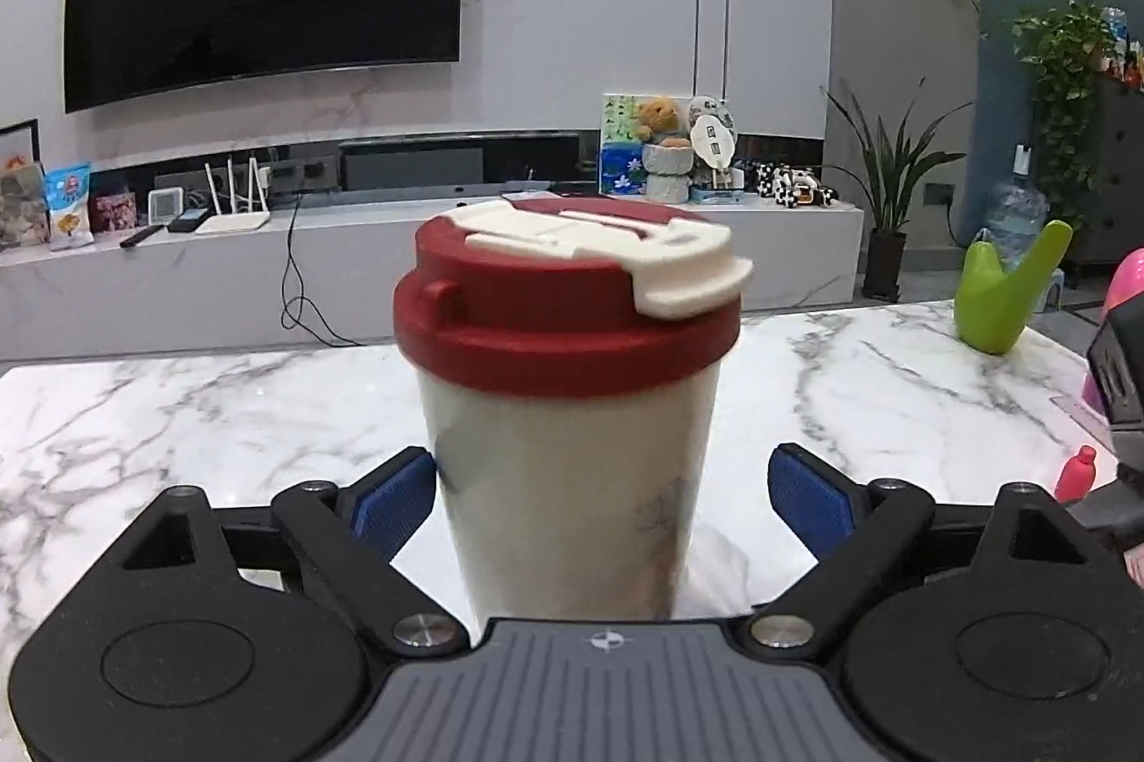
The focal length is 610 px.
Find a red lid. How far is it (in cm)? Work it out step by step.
Position in the image: (491, 320)
Edges: (544, 396), (580, 258)
Apparent span = sqrt((580 - 544)**2 + (396 - 258)**2) = 143 px
True span ~ 2.4 cm
Distance from the camera = focal length * true span / apparent span = 610 * 2.4 / 143 = 10.2 cm
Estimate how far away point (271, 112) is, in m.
1.472
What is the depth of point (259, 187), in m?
1.467
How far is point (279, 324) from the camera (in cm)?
141.7
